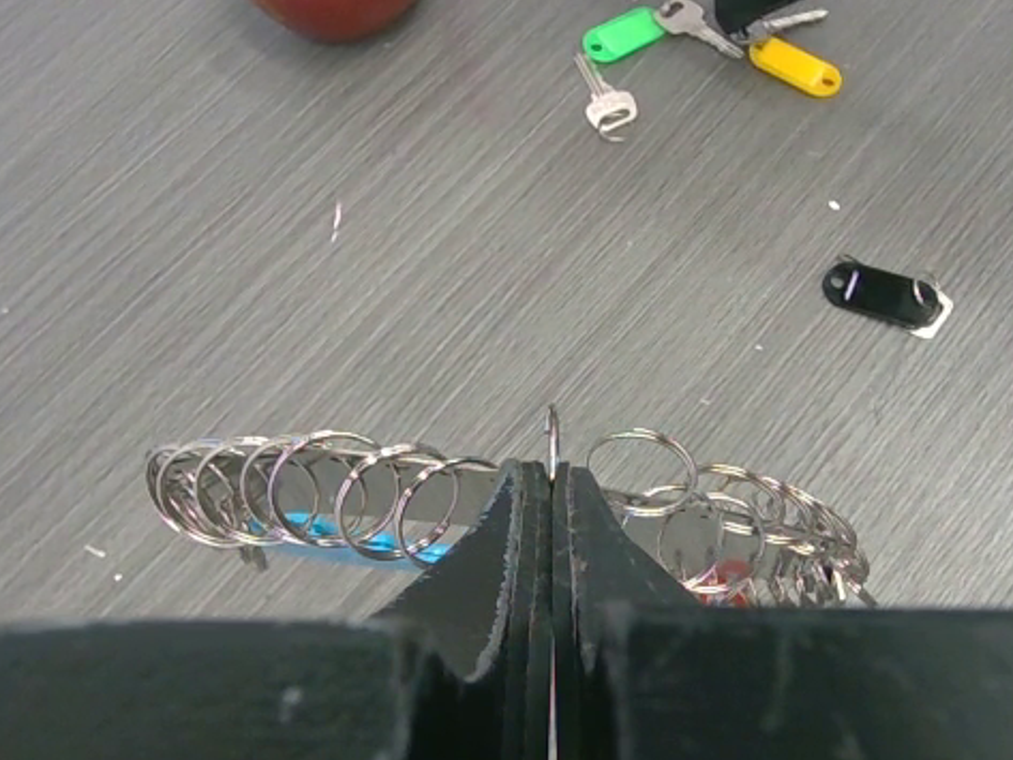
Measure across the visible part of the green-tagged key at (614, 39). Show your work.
Real size: about 3.8 cm
Opposite edges: (588, 53), (653, 20)
Size in pixels = sqrt((653 - 588)^2 + (53 - 20)^2) = 73 px
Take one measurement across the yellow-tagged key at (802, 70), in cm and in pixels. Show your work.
Real size: about 4.8 cm
Opposite edges: (752, 45), (838, 88)
Size in pixels = sqrt((838 - 752)^2 + (88 - 45)^2) = 96 px
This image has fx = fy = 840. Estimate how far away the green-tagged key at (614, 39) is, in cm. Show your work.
Depth = focal length * real size / size in pixels = 840 * 3.8 / 73 = 43.7 cm
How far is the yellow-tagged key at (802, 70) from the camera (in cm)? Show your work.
Depth = focal length * real size / size in pixels = 840 * 4.8 / 96 = 42.0 cm
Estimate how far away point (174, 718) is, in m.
0.031
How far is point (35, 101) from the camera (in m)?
0.470
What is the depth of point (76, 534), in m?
0.370
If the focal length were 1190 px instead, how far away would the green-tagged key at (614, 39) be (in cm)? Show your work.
Depth = focal length * real size / size in pixels = 1190 * 3.8 / 73 = 61.9 cm
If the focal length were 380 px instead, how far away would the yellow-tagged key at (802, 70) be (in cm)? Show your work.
Depth = focal length * real size / size in pixels = 380 * 4.8 / 96 = 19.0 cm
